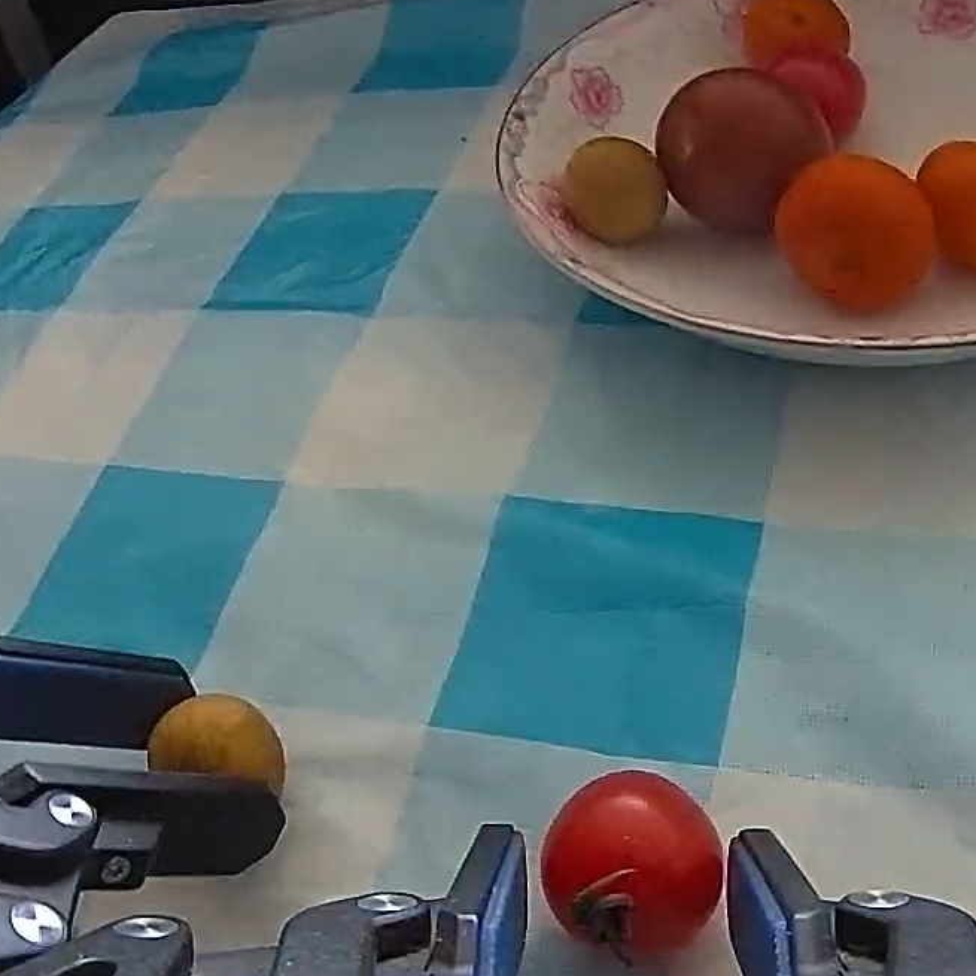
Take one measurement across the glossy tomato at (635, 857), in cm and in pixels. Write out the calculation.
Actual size ~ 2.4 cm
Opposite edges: (597, 944), (670, 781)
Size in the image = sqrt((670 - 597)**2 + (944 - 781)**2) = 179 px
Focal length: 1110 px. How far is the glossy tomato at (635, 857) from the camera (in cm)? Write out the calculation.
Depth = focal length * actual size / size in the image = 1110 * 2.4 / 179 = 14.9 cm
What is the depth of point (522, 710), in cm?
20.8
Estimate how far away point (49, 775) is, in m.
0.148
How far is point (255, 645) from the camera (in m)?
0.227
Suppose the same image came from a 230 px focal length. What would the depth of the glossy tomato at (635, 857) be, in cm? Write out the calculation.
Depth = focal length * actual size / size in the image = 230 * 2.4 / 179 = 3.1 cm
